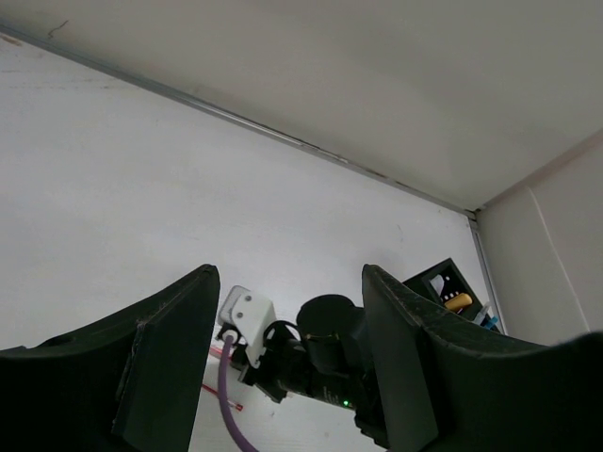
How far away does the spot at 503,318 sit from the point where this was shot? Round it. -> 0.91 meters
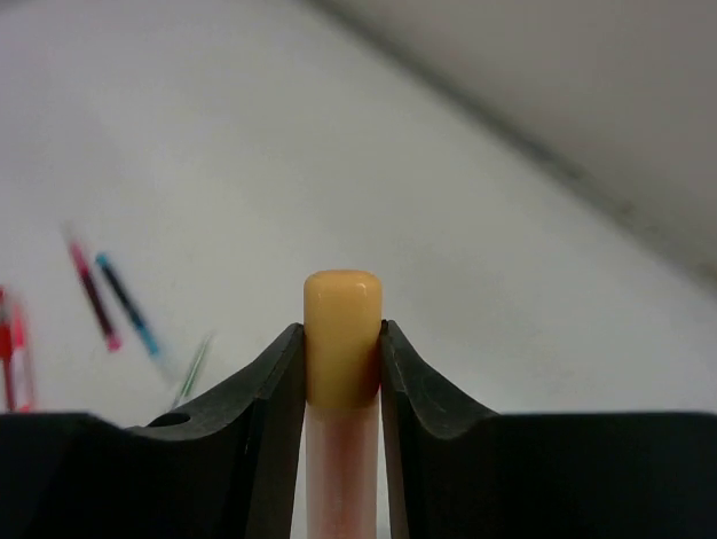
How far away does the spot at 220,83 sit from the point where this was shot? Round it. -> 0.50 meters
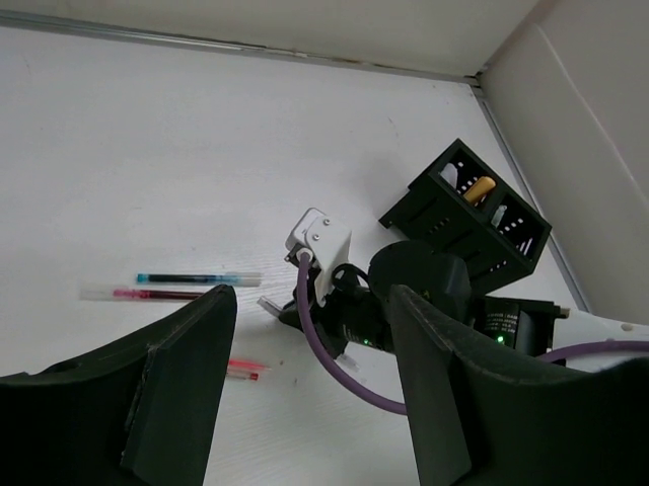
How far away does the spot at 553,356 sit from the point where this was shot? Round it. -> 0.29 meters
